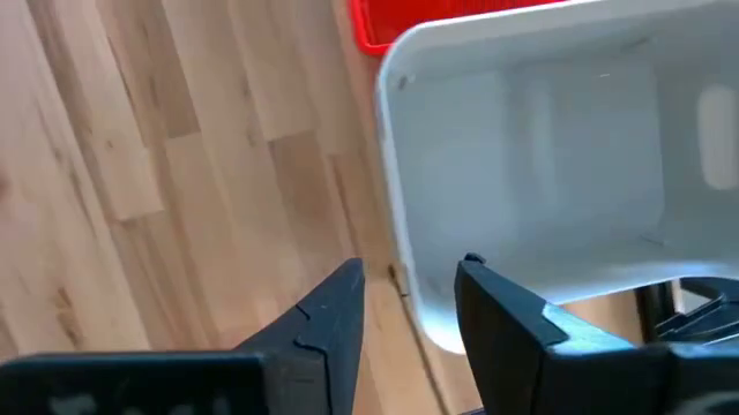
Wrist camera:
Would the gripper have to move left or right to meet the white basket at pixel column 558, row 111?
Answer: right
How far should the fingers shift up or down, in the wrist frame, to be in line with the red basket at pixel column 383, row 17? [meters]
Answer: 0.092 up
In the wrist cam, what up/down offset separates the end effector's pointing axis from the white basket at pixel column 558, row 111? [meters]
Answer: 0.028 up
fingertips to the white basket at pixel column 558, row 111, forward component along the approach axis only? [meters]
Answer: 0.178
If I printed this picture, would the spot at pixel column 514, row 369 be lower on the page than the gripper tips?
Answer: yes
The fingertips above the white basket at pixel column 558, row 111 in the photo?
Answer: no
